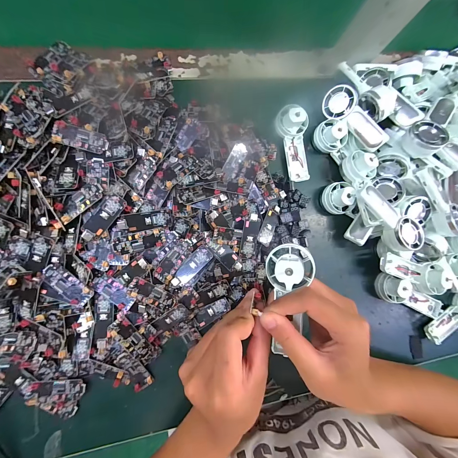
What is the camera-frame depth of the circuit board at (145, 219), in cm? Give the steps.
Opposite edges: (120, 229), (170, 223)
Real size parallel to the image plane: about 5.2 cm
Apparent size = sqrt((170 - 120)^2 + (229 - 223)^2) = 50 px
Focal length: about 230 px
Depth = focal length * real size / apparent size = 230 * 5.2 / 50 = 23.9 cm
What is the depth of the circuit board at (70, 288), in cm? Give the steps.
Opposite edges: (43, 269), (87, 301)
Real size parallel to the image plane: about 5.3 cm
Apparent size = sqrt((87 - 43)^2 + (301 - 269)^2) = 54 px
Depth = focal length * real size / apparent size = 230 * 5.3 / 54 = 22.6 cm
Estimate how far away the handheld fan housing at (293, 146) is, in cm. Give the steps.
Opposite edges: (291, 104), (292, 182)
Real size parallel to the image plane: about 9.6 cm
Apparent size = sqrt((292 - 291)^2 + (182 - 104)^2) = 78 px
Depth = focal length * real size / apparent size = 230 * 9.6 / 78 = 28.3 cm
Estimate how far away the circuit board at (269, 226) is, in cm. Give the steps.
Opposite edges: (277, 206), (262, 244)
Real size parallel to the image plane: about 5.0 cm
Apparent size = sqrt((277 - 262)^2 + (244 - 206)^2) = 41 px
Depth = focal length * real size / apparent size = 230 * 5.0 / 41 = 28.0 cm
